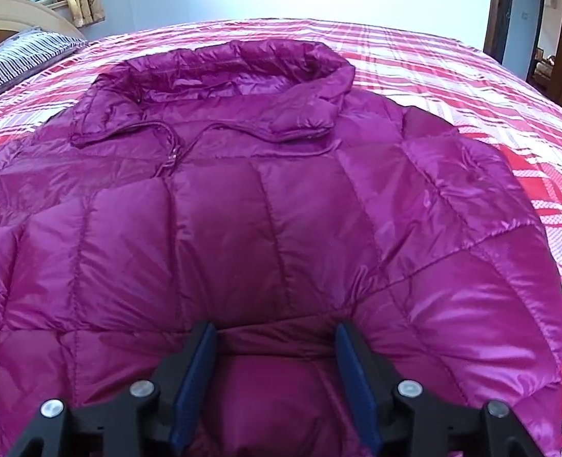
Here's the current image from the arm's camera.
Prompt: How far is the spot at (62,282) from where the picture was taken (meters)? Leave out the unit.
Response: 0.109

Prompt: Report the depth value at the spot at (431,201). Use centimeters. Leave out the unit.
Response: 13.6

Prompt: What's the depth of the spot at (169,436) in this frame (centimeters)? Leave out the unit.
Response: 5.6

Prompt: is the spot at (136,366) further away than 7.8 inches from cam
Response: nope

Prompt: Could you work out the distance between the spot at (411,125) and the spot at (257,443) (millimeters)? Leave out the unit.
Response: 218

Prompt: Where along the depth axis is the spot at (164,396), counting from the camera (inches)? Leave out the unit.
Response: 2.6

